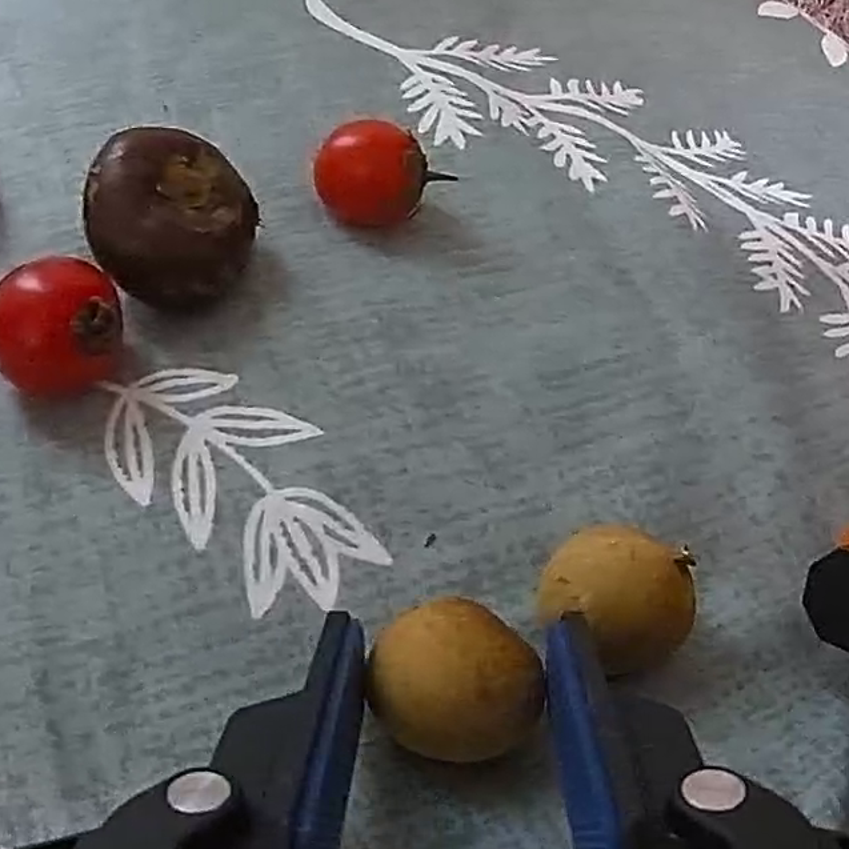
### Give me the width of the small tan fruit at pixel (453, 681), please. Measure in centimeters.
approx. 2.7 centimeters

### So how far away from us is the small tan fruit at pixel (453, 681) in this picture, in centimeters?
approx. 11.4 centimeters

